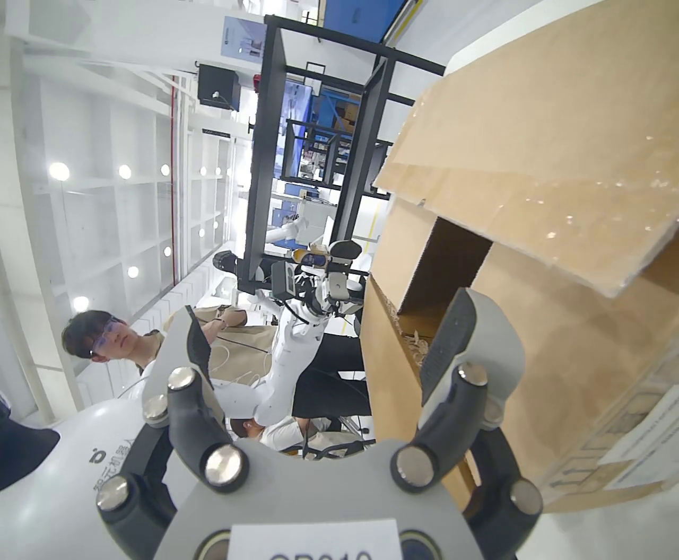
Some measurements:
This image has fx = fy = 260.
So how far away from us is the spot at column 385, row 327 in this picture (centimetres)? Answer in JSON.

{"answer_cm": 28.4}

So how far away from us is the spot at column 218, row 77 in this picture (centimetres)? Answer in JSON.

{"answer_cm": 293.2}

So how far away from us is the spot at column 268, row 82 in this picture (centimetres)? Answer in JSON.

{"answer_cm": 69.8}

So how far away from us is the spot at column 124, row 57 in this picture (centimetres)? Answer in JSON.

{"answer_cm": 284.8}

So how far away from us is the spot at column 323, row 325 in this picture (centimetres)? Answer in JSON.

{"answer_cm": 61.9}

